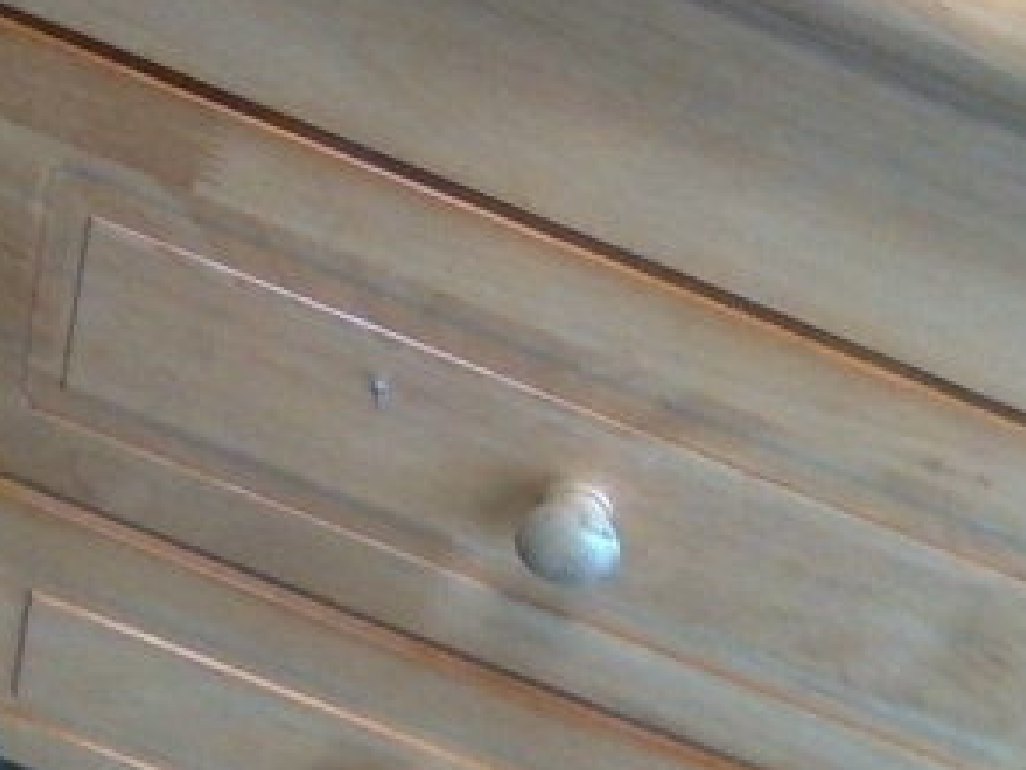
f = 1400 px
in the photo, does the drawer at (x=162, y=680) have to go down or up to get to the knob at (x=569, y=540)?
=> up
The knob is the destination. Which way should the drawer at (x=162, y=680) be pushed: left or right?
=> right
Is the 5 centimeters opening of the gripper wide enough for the knob?
=> yes
